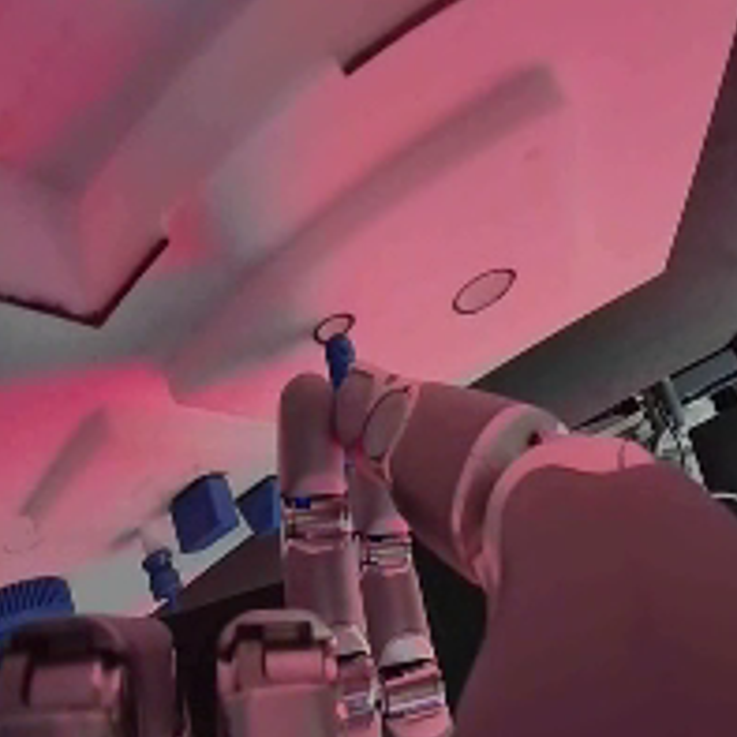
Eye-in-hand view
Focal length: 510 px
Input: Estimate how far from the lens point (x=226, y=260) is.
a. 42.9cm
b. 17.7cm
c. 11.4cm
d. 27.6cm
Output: c
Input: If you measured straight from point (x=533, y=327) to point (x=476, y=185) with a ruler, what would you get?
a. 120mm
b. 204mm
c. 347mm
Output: a
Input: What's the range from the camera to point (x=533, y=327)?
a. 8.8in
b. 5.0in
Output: a
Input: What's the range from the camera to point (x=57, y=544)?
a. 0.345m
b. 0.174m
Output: b
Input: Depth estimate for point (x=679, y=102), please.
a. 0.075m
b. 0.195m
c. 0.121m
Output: c
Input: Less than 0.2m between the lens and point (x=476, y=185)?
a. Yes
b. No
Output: a
